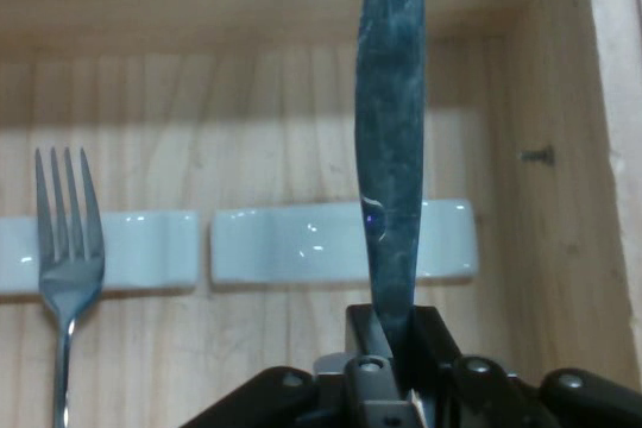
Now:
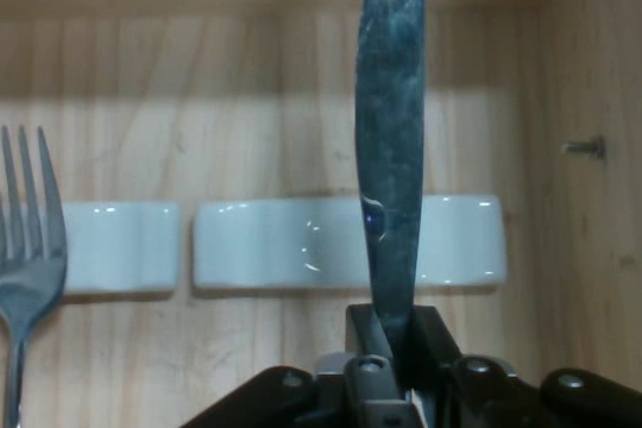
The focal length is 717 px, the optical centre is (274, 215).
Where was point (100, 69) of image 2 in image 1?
[129, 99]
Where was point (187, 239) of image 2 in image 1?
[205, 242]
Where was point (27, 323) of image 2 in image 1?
[72, 315]
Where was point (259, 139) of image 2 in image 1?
[266, 156]
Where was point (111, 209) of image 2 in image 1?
[141, 218]
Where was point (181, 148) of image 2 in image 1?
[199, 164]
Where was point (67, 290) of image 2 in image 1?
[104, 287]
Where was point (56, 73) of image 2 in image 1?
[92, 103]
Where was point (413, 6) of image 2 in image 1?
moved
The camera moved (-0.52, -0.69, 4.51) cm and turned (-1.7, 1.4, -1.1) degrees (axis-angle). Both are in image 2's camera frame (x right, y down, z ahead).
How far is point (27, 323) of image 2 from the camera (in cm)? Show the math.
In image 1: (72, 315)
Lens distortion: small
With the camera's turn undone = (72, 315) rotated by (1.7, -1.4, 1.1) degrees = (52, 290)
Disparity in y = 290 − 323 = -33 px
Pixels from centre = 290 − 215 = 75 px
Depth = (focal length × move down − pixels from centre × move ahead) ÷ disparity = (717 × (-0.69) − 75 × 4.51) ÷ (-33) = (-494.73 − 338.25) ÷ (-33) = -832.98 ÷ (-33) = 25.2 cm
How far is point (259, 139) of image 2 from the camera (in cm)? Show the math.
In image 1: (266, 156)
Lens distortion: small
With the camera's turn undone = (266, 156) rotated by (1.7, -1.4, 1.1) degrees = (250, 134)
Disparity in x = 250 − 259 = -9 px, too small to triangulate
Estimated depth ≈ 28.0 cm
